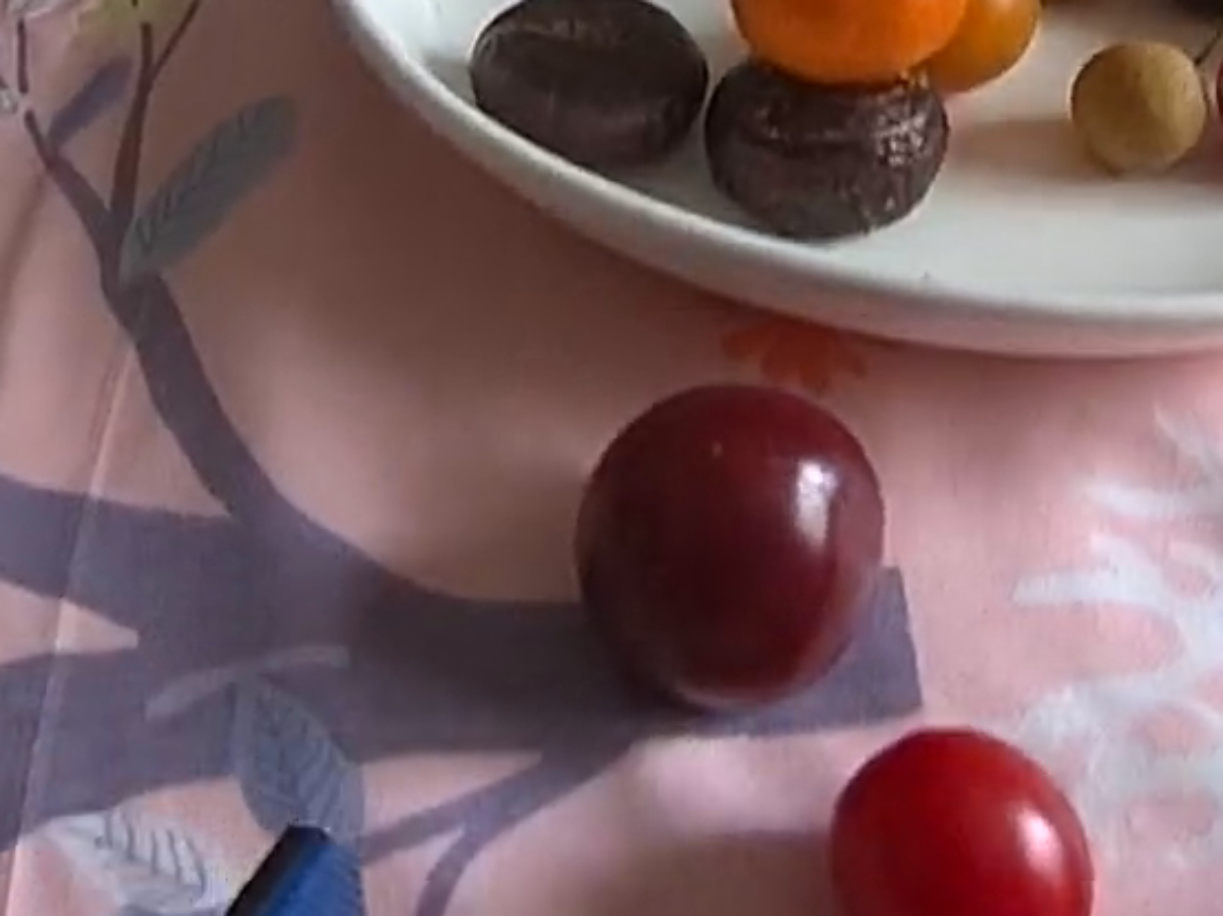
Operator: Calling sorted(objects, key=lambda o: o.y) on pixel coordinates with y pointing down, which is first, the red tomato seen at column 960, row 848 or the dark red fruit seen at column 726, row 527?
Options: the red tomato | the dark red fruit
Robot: the dark red fruit
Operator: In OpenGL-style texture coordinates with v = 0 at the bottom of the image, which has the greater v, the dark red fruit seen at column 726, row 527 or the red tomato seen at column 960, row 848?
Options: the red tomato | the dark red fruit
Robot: the dark red fruit
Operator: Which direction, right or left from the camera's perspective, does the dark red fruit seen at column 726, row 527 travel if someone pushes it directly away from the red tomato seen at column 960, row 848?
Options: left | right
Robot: left
